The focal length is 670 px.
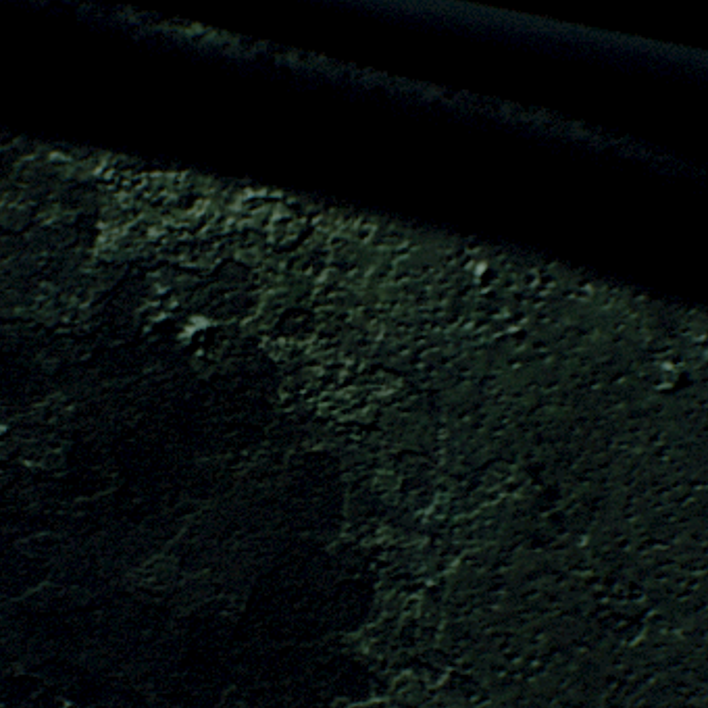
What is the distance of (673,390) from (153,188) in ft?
1.92

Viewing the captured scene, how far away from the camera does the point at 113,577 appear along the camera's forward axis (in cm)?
69

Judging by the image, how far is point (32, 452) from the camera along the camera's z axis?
71cm

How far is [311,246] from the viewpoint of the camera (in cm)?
74

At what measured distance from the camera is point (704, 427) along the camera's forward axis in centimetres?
71

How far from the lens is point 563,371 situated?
0.73 meters

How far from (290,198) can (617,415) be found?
0.41 meters

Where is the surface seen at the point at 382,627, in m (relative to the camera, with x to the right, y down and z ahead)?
(0.03, 0.30, 0.69)

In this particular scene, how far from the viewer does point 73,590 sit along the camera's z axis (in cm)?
69

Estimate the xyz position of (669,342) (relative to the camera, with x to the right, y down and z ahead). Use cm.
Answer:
(31, 0, 73)

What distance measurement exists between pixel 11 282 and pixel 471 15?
0.54m

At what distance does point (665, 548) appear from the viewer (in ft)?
2.28

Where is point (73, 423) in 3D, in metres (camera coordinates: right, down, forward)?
(-0.32, 0.08, 0.72)

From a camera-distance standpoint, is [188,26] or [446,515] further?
[188,26]

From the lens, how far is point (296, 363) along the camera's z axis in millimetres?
728

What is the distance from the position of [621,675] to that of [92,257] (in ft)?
2.37

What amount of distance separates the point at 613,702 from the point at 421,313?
0.45m

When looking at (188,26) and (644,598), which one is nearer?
(644,598)

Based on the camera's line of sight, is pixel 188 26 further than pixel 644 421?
Yes

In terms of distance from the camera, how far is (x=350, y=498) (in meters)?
0.71

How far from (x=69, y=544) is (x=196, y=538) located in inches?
5.8
